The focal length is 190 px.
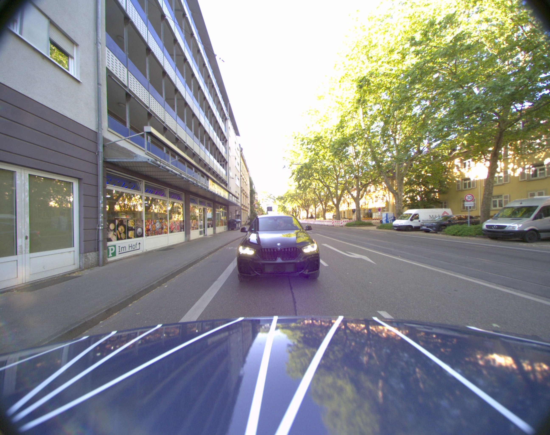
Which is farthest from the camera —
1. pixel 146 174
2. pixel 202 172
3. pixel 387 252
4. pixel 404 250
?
pixel 202 172

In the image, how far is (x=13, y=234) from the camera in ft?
12.8

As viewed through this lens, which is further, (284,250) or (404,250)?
(404,250)

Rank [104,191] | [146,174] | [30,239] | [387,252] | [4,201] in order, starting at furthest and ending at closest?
[387,252] → [146,174] → [104,191] → [30,239] → [4,201]

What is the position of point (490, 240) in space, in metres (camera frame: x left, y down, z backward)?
(-13.93, 1.33, -12.53)

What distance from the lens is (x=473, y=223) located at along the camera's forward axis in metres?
17.3

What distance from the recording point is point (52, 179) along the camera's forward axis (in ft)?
14.8

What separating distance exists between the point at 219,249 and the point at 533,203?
18.2 metres

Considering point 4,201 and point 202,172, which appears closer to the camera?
point 4,201

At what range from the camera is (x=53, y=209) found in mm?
4638

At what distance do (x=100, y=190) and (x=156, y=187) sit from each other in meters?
3.27

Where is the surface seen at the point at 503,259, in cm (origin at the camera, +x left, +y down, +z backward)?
(-824, 145, -700)

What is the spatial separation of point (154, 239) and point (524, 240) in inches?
770

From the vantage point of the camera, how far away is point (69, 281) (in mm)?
4774

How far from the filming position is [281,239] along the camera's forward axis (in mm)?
4981

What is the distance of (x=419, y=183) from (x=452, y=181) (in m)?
4.55

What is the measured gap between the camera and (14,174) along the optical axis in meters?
3.88

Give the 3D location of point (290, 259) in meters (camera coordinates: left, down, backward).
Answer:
(-0.32, 0.87, -4.23)

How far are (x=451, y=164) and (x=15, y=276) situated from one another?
41.8 metres

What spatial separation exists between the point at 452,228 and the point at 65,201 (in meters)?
22.5

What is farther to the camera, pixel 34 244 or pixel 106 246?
pixel 106 246

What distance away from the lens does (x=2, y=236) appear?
12.3 ft

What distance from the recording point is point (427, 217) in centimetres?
2006
